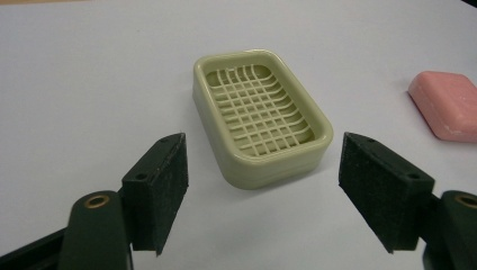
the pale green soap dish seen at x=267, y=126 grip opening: 9.0 centimeters
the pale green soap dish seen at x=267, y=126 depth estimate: 20.5 centimeters
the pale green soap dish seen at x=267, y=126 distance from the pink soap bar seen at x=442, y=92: 17.9 centimeters
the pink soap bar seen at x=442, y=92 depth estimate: 23.4 centimeters
